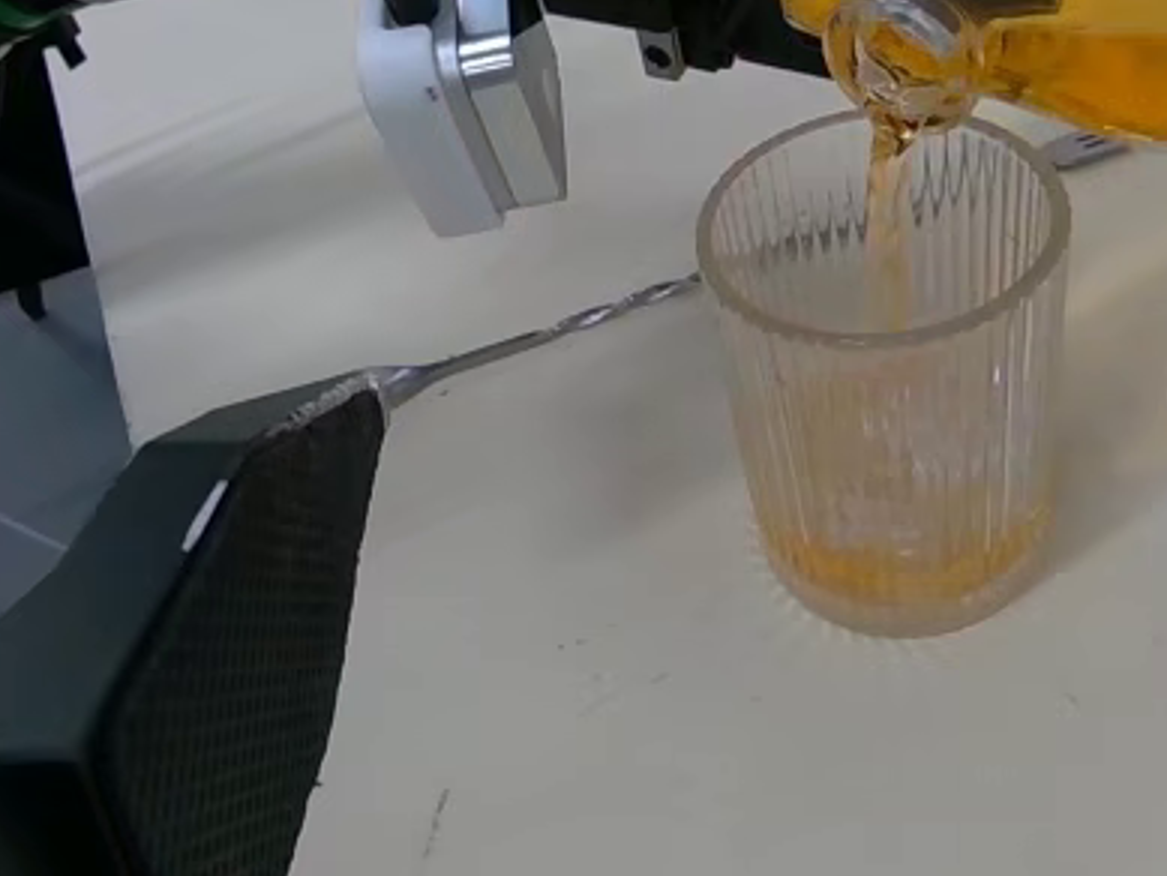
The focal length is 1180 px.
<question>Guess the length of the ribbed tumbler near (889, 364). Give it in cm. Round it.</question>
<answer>11 centimeters</answer>
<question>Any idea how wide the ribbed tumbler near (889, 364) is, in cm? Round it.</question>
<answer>6 centimeters</answer>
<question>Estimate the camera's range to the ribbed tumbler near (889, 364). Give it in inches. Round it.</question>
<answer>8 inches</answer>
